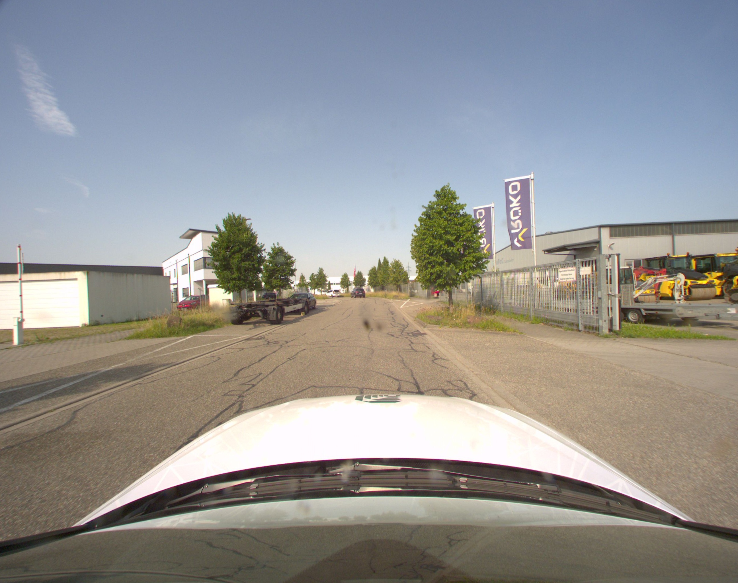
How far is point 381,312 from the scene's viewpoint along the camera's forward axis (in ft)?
62.7

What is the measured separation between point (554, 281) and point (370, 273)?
4409cm

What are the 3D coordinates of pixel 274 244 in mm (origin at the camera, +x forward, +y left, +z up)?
(23700, 8515, 3810)

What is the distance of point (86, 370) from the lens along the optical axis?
6.12m

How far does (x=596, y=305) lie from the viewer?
306 inches

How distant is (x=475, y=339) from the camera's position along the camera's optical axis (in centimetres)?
782

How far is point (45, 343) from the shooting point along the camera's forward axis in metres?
9.71

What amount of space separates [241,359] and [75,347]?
22.2 ft

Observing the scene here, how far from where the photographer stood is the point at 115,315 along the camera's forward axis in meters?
16.7

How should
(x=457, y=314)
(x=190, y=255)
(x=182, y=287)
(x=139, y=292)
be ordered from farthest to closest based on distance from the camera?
1. (x=182, y=287)
2. (x=190, y=255)
3. (x=139, y=292)
4. (x=457, y=314)

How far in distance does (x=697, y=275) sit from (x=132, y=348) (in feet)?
96.7

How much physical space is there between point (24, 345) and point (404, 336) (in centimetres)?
1306

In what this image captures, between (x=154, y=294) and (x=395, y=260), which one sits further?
(x=395, y=260)

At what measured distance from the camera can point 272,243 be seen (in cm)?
2353

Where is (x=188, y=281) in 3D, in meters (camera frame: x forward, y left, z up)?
(43.54, 29.20, 1.36)

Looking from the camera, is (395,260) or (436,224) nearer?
(436,224)

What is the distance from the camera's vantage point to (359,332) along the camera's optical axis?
10.2 meters

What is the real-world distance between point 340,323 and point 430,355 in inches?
289

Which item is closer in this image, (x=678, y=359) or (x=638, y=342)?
(x=678, y=359)

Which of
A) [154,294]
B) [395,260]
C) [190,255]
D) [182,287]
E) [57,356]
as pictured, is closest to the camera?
[57,356]

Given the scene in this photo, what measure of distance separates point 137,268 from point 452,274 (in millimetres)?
76149

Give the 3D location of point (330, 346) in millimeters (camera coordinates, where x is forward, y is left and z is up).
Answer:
(7856, 1236, -1585)

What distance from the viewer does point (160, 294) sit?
20.2 m
